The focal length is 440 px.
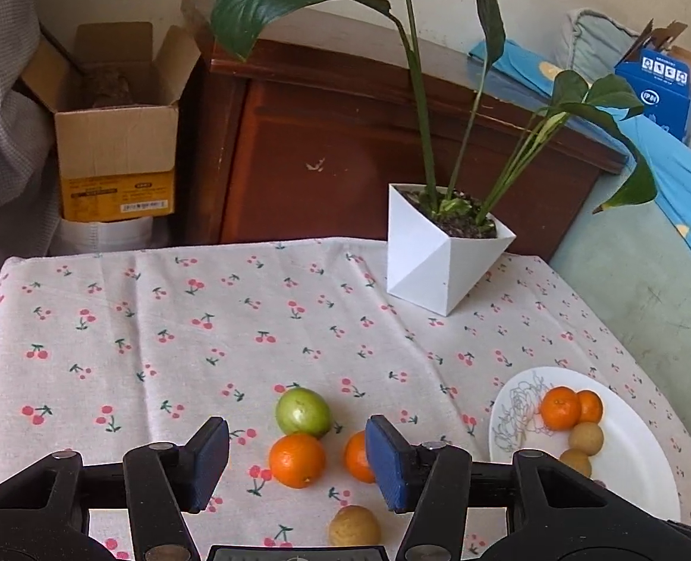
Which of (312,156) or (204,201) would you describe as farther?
(204,201)

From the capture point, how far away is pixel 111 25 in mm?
515

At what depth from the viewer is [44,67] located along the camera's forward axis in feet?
1.25

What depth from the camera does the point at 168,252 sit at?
335mm

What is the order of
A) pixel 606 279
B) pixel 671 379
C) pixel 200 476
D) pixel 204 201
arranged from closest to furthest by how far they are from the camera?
pixel 200 476
pixel 204 201
pixel 671 379
pixel 606 279

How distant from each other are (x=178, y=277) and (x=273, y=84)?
0.16 meters

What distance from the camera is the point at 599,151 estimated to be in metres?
0.44

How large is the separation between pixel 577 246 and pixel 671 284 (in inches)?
6.00

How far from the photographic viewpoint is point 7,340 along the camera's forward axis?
0.709ft

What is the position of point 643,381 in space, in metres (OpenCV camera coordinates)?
(0.330, 0.101, 0.398)

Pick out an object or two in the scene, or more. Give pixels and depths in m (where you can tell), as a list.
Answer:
- cherry-print tablecloth (179,349): 0.266 m
- blue-covered sofa (684,242)
- brown kiwi (354,526): 0.187 m
- cardboard box (113,158): 0.388 m
- wooden cabinet (357,158): 0.360 m
- leafy plant (446,259): 0.334 m

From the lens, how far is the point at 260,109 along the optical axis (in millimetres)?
302

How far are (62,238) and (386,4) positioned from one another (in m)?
0.41

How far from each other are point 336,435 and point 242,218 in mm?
196

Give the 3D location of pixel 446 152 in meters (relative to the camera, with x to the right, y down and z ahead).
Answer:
(0.092, -0.116, 0.383)

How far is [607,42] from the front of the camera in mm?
594

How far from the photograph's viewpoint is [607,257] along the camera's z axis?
507 millimetres

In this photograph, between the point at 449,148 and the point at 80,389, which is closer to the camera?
the point at 80,389
